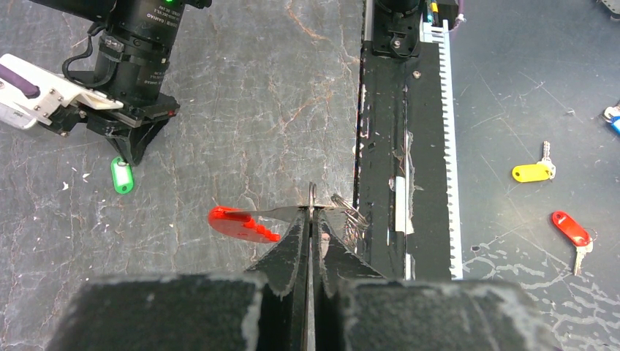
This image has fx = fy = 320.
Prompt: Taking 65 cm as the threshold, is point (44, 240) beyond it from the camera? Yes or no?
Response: No.

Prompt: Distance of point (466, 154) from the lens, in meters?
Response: About 0.413 m.

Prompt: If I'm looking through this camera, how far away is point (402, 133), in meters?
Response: About 0.419 m.

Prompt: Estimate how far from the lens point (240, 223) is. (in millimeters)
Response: About 182 mm.

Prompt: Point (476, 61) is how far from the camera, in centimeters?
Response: About 46.2 cm.

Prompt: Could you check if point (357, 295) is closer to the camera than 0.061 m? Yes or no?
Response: Yes.

